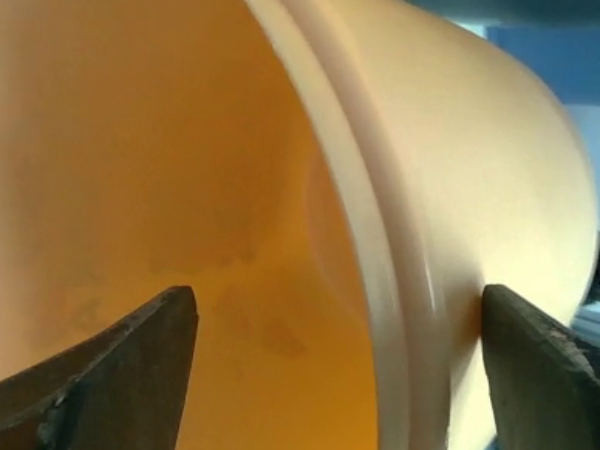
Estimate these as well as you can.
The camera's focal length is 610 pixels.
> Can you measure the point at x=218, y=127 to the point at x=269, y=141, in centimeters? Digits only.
2.1
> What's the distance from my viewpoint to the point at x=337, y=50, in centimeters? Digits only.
10.9
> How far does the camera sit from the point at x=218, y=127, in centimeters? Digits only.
24.1
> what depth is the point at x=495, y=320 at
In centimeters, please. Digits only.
12.5
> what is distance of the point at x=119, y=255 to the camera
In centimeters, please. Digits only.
24.9
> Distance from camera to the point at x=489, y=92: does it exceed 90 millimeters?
yes
